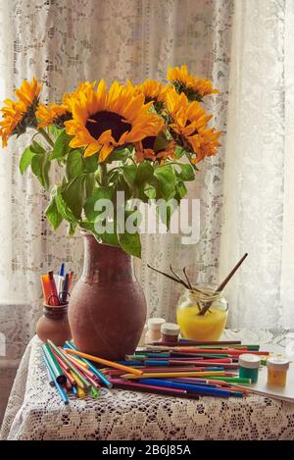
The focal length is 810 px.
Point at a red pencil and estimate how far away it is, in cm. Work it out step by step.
Pixel: (220, 351)
Edges: (176, 350), (269, 353)
Size in pixels = √((269 - 176)² + (353 - 350)²) = 93 px
Actual size ≈ 16.3 cm
Depth = focal length · actual size / size in pixels = 810 · 16.3 / 93 = 142.0 cm
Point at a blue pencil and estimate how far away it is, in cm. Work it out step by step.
Pixel: (191, 387)
Edges: (139, 380), (242, 395)
Size in pixels = √((242 - 139)² + (395 - 380)²) = 104 px
Actual size ≈ 16.6 cm
Depth = focal length · actual size / size in pixels = 810 · 16.6 / 104 = 129.3 cm
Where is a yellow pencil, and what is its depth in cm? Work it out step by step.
Pixel: (172, 375)
Edges: (121, 376), (224, 373)
Size in pixels = √((224 - 121)² + (376 - 373)²) = 103 px
Actual size ≈ 17.1 cm
Depth = focal length · actual size / size in pixels = 810 · 17.1 / 103 = 134.5 cm
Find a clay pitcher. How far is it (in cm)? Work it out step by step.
Pixel: (107, 303)
Edges: (103, 244), (110, 359)
Size in pixels = √((110 - 103)² + (359 - 244)²) = 115 px
Actual size ≈ 19.4 cm
Depth = focal length · actual size / size in pixels = 810 · 19.4 / 115 = 136.6 cm
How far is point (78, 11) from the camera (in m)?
1.880
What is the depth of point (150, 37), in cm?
190.0
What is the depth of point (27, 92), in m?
1.312
